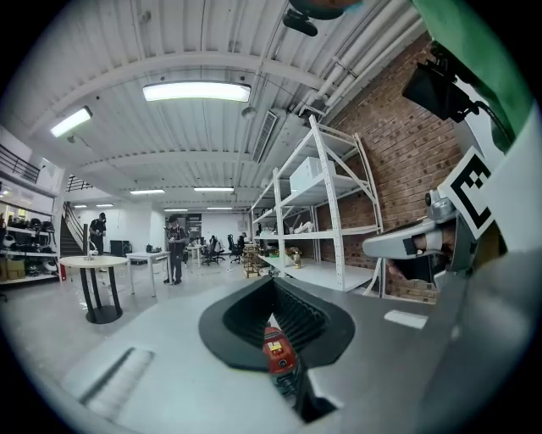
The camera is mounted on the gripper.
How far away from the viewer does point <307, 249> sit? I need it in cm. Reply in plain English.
I'd estimate 217 cm.
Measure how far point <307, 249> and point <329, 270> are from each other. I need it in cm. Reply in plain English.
I'd say 94 cm.
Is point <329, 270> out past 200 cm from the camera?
No.
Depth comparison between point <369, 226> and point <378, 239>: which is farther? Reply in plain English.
Point <369, 226>, I'd say.
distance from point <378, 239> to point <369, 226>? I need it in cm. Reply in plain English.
About 103 cm.
